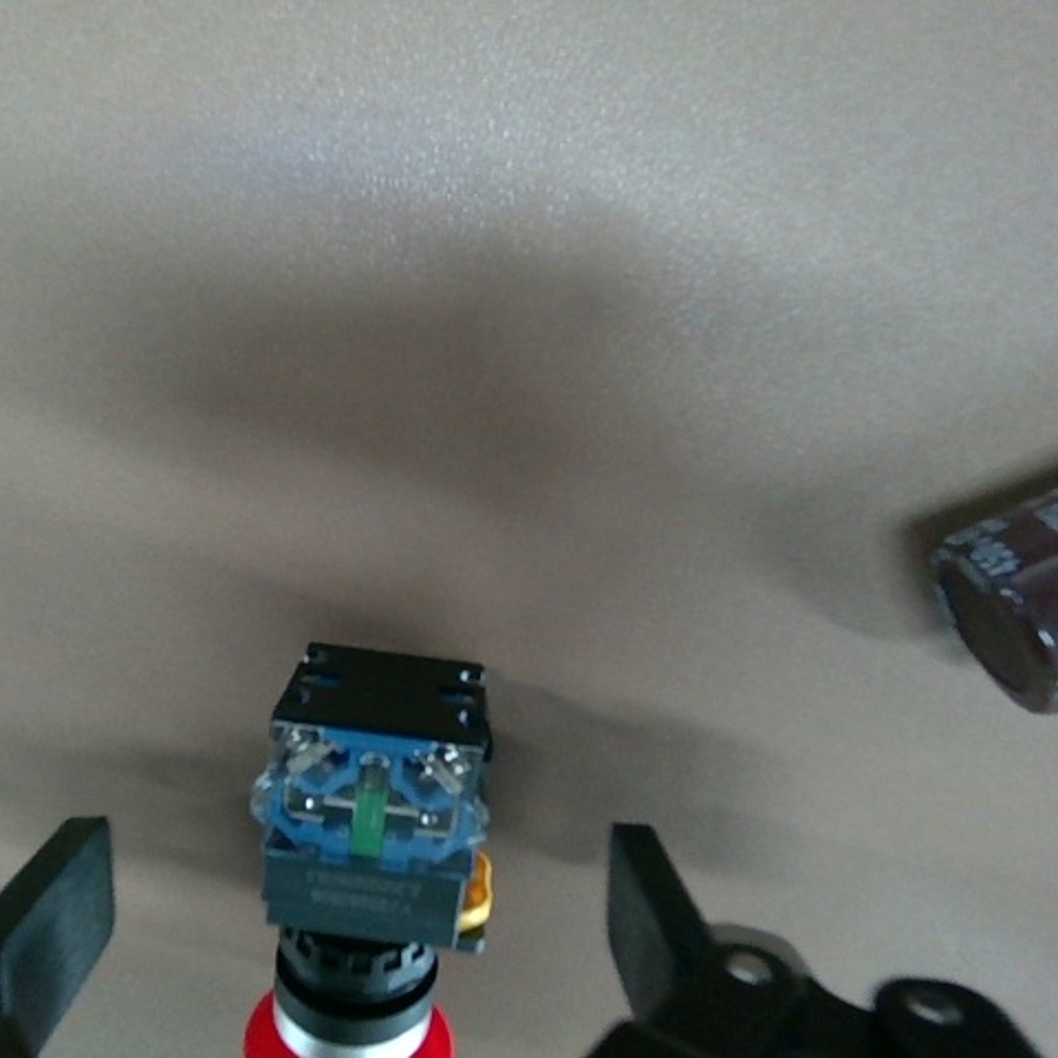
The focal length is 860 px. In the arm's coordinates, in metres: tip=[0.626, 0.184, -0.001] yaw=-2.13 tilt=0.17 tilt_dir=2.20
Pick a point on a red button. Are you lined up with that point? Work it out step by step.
Red button: pixel (360, 970)
Where the gripper would land: (368, 842)
Gap right in the image ~ 0.001 m
Gap up in the image ~ -0.006 m
Image right, in the arm's axes = (cos(yaw), sin(yaw)) = (cos(-2.13), sin(-2.13)) = (-0.531, -0.848)
Image up, in the arm's axes = (-sin(yaw), cos(yaw)) = (0.848, -0.531)
Move = gap right * image right + gap up * image up = 0.001 * (-0.531, -0.848) + (-0.006) * (0.848, -0.531) = (-0.006, 0.002) m
Goal = tip + move = (0.626, 0.184) + (-0.006, 0.002) = (0.620, 0.186) m
Distance to move = sqrt((-0.006)**2 + 0.002**2) = 0.006 m
Lined up (within 0.02 m)? 0.006 < 0.02, so yes
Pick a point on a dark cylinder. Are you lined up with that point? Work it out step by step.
Dark cylinder: pixel (1045, 587)
Where the gripper would land: (368, 842)
Gap right in the image ~ 0.101 m
Gap up in the image ~ 0.061 m
Image right, in the arm's axes = (cos(yaw), sin(yaw)) = (cos(-2.13), sin(-2.13)) = (-0.531, -0.848)
Image up, in the arm's axes = (-sin(yaw), cos(yaw)) = (0.848, -0.531)
Move = gap right * image right + gap up * image up = 0.101 * (-0.531, -0.848) + 0.061 * (0.848, -0.531) = (-0.002, -0.118) m
Goal = tip + move = (0.626, 0.184) + (-0.002, -0.118) = (0.624, 0.066) m
Distance to move = sqrt((-0.002)**2 + (-0.118)**2) = 0.118 m
Lined up (within 0.02 m)? 0.118 >= 0.02, so no
